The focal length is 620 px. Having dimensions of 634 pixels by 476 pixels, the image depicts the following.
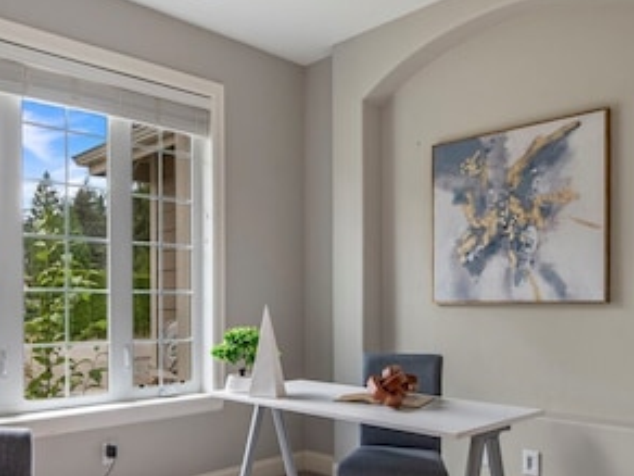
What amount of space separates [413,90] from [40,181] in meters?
2.19

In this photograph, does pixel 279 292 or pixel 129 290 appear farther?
pixel 279 292

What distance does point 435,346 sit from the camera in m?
3.64

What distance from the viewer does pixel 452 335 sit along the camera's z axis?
141 inches

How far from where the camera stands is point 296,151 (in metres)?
4.35

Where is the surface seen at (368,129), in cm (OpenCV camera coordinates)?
(28, -64, 397)

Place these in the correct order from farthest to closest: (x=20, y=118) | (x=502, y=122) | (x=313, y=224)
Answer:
(x=313, y=224) → (x=502, y=122) → (x=20, y=118)

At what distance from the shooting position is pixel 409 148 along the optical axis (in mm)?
3874

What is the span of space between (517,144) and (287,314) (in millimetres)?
1708

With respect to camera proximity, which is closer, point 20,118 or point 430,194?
point 20,118

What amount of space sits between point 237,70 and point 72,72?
116 centimetres

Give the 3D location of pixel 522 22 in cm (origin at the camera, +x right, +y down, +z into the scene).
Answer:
(100, -106, 350)

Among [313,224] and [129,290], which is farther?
[313,224]

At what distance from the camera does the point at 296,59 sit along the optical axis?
4.36 m

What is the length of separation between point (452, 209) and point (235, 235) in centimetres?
127

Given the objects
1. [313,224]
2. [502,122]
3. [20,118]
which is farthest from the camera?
[313,224]

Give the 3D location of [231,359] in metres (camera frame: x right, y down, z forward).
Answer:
(-0.42, 0.58, 2.90)

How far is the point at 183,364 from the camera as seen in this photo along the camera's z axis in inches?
142

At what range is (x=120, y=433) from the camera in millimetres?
3121

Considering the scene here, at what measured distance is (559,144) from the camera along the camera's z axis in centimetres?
329

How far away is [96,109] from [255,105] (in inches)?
46.0

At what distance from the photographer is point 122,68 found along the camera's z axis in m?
3.33

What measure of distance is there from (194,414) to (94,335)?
0.78 m
